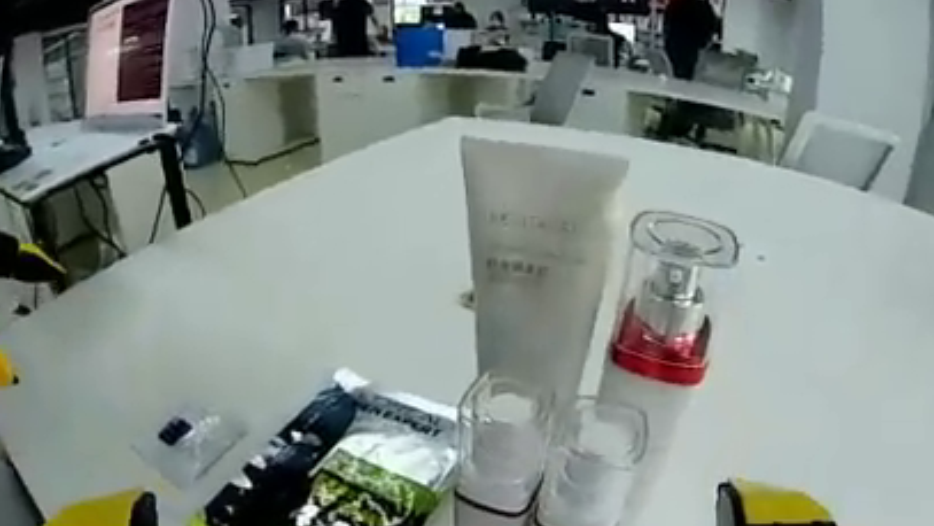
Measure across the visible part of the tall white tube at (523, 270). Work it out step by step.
True size: about 5.2 cm
Edge pixels: (471, 262), (607, 284)
Apparent size = sqrt((607 - 471)^2 + (284 - 262)^2) = 138 px
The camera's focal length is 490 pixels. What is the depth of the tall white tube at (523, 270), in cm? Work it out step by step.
Depth = focal length * true size / apparent size = 490 * 5.2 / 138 = 18.5 cm
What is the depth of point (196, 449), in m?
0.280
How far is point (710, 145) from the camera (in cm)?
300.0
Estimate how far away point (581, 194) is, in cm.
15.9
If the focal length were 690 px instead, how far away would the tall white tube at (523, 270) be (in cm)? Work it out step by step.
Depth = focal length * true size / apparent size = 690 * 5.2 / 138 = 26.0 cm
